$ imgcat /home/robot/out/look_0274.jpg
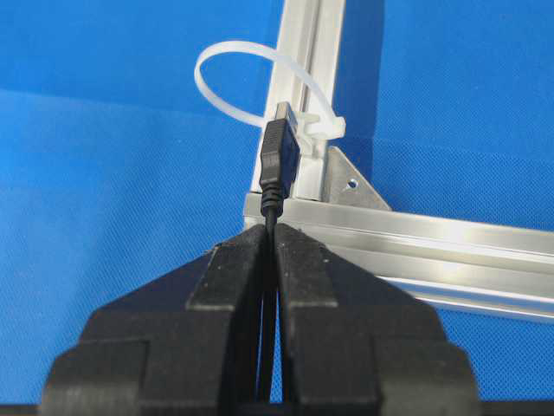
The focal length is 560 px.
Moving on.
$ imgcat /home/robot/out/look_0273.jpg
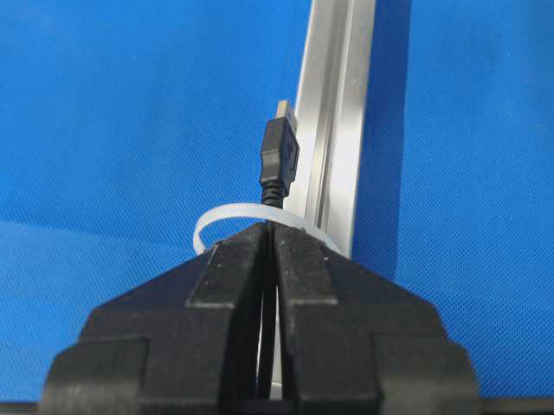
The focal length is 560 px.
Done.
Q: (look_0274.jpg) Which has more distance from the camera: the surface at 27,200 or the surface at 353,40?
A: The surface at 353,40.
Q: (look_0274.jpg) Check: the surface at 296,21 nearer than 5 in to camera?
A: No.
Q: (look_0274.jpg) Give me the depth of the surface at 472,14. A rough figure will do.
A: 12 in.
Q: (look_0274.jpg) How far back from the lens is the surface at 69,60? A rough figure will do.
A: 12 in.
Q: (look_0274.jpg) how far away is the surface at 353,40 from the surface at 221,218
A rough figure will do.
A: 5 in.
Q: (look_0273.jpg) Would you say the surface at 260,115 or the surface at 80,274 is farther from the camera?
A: The surface at 260,115.
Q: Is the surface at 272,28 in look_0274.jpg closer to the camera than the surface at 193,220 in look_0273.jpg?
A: No.
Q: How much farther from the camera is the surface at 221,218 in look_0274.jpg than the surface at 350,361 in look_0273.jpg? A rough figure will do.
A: 8 in.
